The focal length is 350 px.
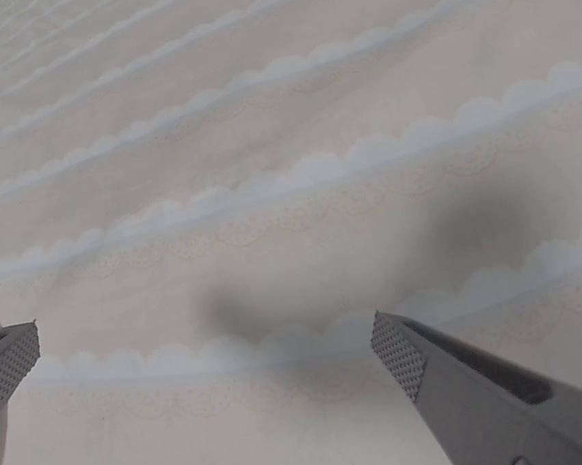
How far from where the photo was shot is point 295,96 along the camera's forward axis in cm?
19.8

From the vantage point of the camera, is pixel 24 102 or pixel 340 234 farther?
pixel 24 102

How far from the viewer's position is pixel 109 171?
218mm

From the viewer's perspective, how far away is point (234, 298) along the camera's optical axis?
0.17 metres

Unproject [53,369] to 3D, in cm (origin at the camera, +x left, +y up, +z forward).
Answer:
(13.4, -8.9, 17.8)

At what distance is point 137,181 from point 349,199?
0.13m

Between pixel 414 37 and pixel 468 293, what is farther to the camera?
pixel 414 37

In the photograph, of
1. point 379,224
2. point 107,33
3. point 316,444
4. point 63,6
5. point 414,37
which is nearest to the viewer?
point 316,444

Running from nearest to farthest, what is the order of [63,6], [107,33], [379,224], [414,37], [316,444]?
[316,444]
[379,224]
[414,37]
[107,33]
[63,6]

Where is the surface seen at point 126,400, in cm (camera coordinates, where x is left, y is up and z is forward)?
(7.8, -9.0, 16.4)

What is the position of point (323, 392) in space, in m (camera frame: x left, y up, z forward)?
(-0.016, -0.067, 0.150)

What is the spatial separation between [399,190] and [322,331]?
0.07 m

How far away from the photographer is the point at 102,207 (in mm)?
208

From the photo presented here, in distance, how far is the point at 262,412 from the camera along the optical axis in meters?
0.15

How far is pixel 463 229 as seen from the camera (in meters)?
0.16

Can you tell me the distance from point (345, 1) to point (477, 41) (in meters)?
0.09

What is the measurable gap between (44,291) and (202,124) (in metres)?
0.15

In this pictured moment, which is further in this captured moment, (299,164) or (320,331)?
(299,164)

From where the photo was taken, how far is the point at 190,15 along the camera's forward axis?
253 mm

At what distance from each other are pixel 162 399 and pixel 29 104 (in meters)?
0.32

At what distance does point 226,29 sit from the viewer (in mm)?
236

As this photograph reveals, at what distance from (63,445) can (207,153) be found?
0.619 ft

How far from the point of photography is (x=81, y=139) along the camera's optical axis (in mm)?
237
